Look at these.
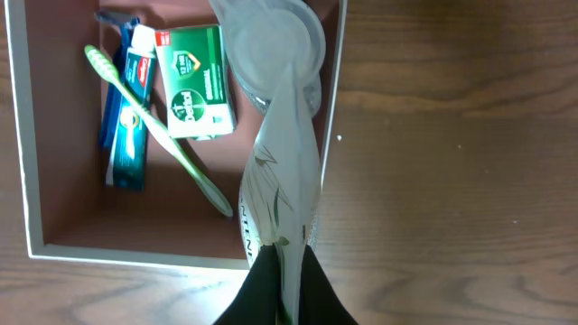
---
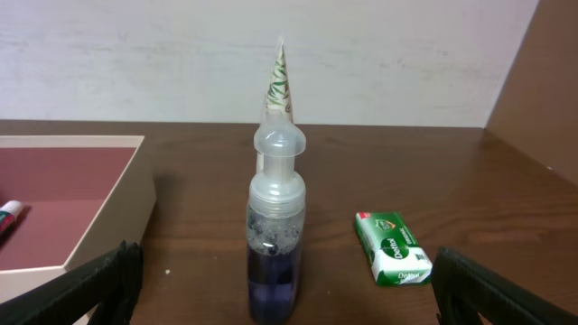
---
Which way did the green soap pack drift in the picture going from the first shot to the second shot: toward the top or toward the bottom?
Toward the bottom.
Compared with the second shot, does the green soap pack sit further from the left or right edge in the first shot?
Right.
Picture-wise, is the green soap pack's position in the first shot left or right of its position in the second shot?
Left.
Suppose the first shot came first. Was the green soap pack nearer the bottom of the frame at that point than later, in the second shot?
No.
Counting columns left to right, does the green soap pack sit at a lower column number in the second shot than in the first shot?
No.
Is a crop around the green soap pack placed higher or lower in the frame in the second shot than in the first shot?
Lower.
